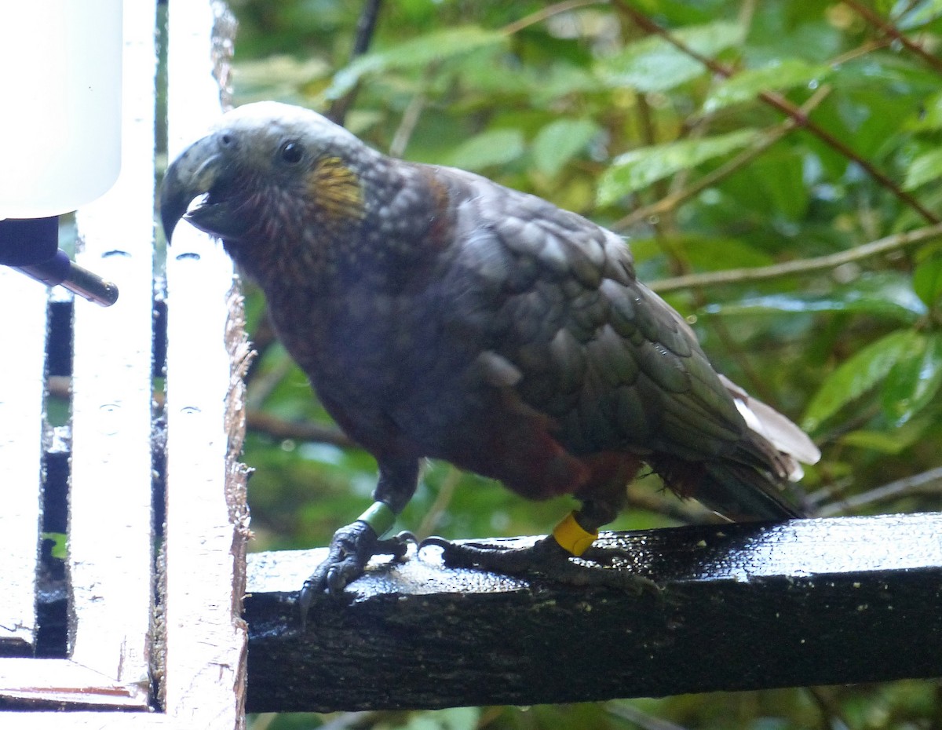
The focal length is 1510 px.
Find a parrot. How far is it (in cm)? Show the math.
Location: (471, 337)
Edge pixels: (179, 158), (796, 516)
Span in pixels = sqrt((796 - 179)^2 + (516 - 158)^2) = 713 px
True span ≈ 41.0 cm
Depth = focal length * true span / span in pixels = 1510 * 41.0 / 713 = 86.8 cm
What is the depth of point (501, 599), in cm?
85.8
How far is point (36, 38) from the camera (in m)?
0.630
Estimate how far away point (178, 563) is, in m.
0.761
